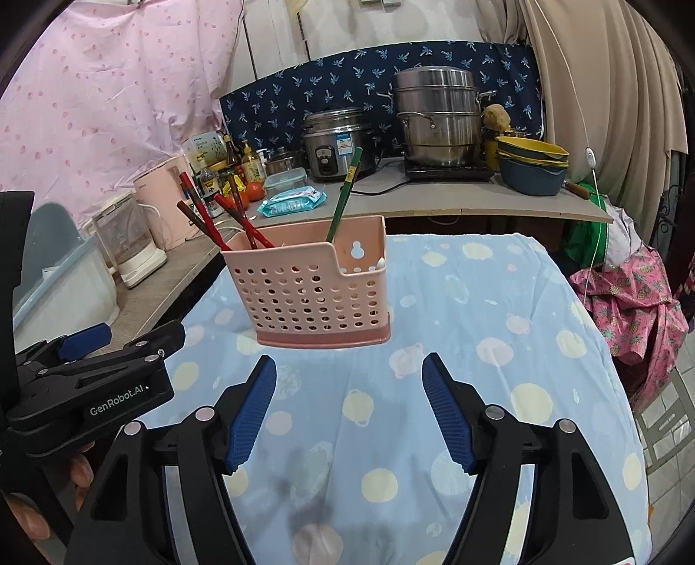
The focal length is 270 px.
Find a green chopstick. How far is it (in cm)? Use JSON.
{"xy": [351, 175], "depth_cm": 25.9}
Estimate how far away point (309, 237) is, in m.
0.325
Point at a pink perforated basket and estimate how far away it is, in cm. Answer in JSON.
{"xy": [309, 293], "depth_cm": 29.8}
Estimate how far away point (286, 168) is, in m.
1.018
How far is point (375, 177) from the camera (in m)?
0.874
